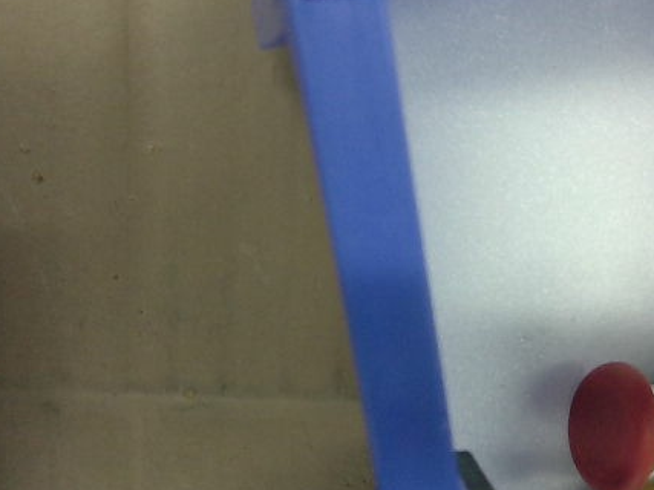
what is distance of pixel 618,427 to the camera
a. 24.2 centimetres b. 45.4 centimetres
a. 24.2 centimetres
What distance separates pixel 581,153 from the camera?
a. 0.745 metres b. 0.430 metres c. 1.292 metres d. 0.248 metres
d. 0.248 metres
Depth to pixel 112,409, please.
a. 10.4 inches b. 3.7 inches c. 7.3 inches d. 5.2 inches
a. 10.4 inches
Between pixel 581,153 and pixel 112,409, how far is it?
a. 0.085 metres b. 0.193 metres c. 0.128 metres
b. 0.193 metres
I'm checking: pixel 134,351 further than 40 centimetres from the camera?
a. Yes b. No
b. No
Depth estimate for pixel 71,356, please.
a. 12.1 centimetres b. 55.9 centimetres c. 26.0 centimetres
c. 26.0 centimetres
